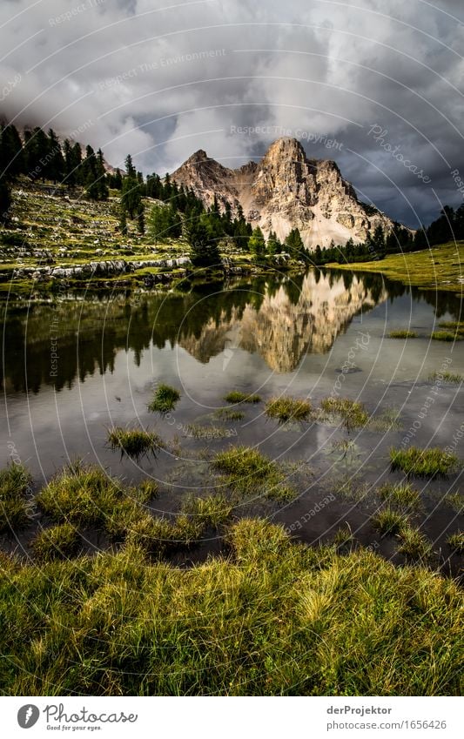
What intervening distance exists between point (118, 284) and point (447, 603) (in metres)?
66.6

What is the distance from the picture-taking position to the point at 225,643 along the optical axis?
4.91 meters

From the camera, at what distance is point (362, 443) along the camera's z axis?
11.6 metres

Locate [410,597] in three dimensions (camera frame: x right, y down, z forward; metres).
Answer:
(2.68, 3.42, 5.61)

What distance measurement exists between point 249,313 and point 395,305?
2001 cm

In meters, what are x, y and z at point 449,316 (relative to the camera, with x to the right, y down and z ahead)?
(21.31, -5.20, 36.59)

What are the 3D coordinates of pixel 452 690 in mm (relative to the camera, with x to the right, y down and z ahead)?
(2562, 3737, 4348)

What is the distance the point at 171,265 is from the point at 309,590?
258 feet

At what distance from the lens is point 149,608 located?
5.44m

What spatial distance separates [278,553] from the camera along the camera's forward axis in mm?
7016

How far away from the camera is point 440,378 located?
58.8 ft

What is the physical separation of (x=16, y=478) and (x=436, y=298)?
53.1 m

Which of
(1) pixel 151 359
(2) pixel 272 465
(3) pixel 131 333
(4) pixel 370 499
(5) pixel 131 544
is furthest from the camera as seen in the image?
(3) pixel 131 333

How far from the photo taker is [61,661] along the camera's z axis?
4.59 metres

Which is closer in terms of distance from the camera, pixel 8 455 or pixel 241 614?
pixel 241 614

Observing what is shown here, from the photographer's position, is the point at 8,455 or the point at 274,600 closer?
the point at 274,600

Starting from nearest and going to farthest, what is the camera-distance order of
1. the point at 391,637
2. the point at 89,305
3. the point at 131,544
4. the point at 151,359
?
the point at 391,637 < the point at 131,544 < the point at 151,359 < the point at 89,305

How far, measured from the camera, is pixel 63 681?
441 centimetres

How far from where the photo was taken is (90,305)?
4550 cm

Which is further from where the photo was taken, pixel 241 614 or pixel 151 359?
pixel 151 359

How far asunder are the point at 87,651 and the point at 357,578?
161 inches

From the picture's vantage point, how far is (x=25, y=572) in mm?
6277

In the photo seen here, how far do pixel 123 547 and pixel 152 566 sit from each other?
88 cm
